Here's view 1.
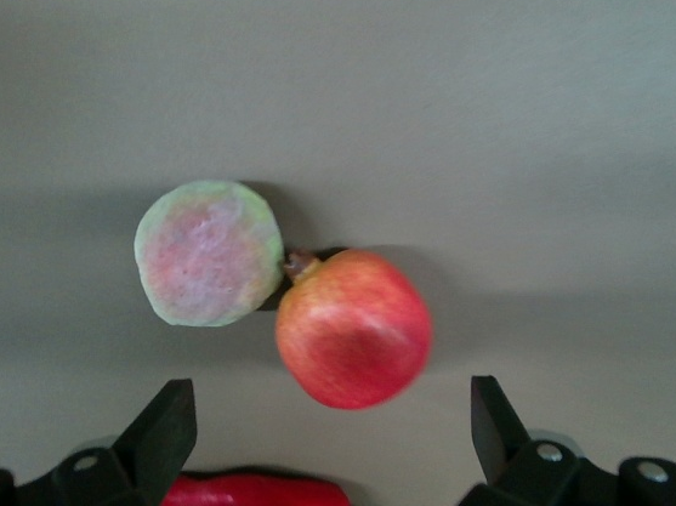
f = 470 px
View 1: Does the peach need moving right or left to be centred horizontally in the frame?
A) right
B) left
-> A
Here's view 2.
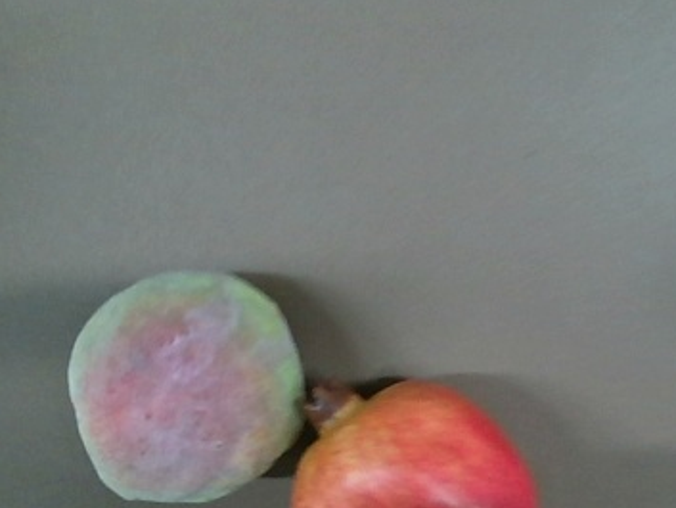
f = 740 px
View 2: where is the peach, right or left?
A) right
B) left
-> B
